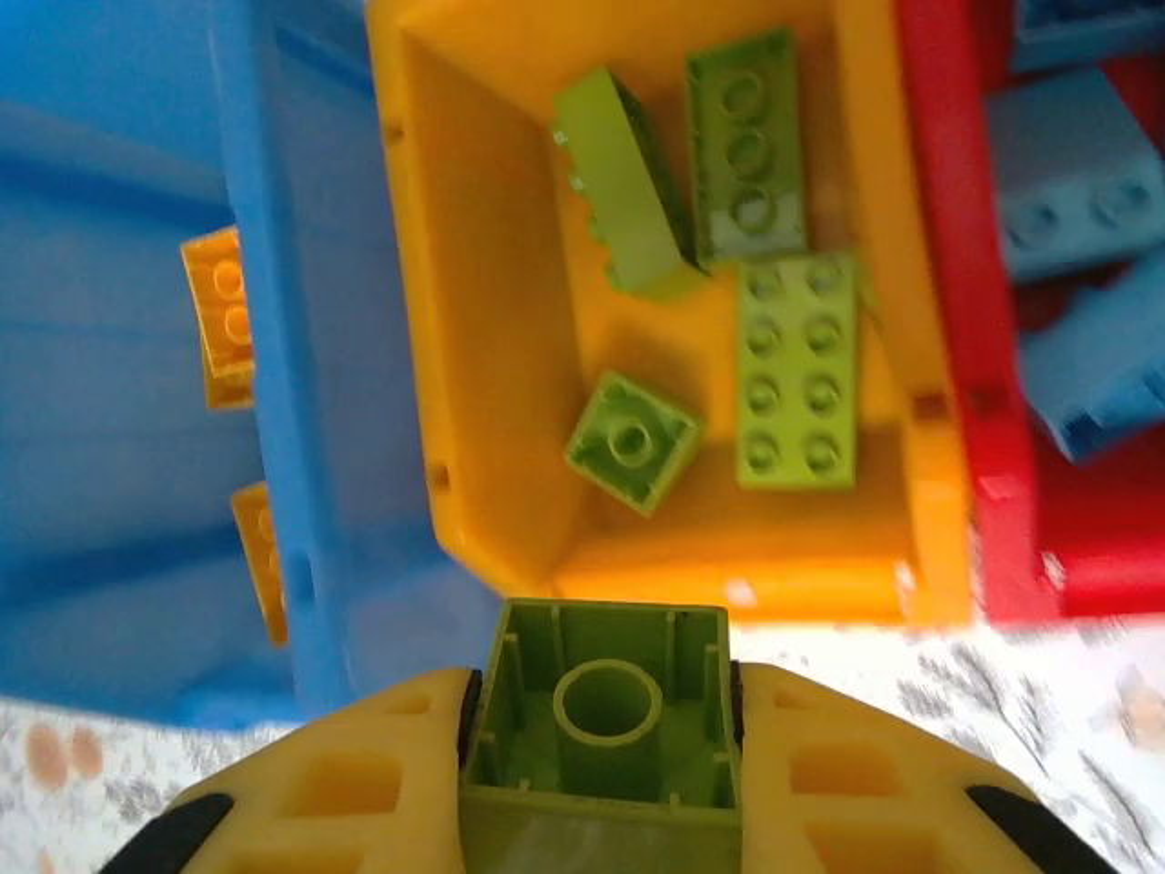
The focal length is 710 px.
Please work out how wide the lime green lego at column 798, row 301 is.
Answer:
~1.2 inches.
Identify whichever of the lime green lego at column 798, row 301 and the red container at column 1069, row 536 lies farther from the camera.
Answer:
The lime green lego.
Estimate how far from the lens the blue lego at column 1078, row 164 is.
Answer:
~6.0 inches.
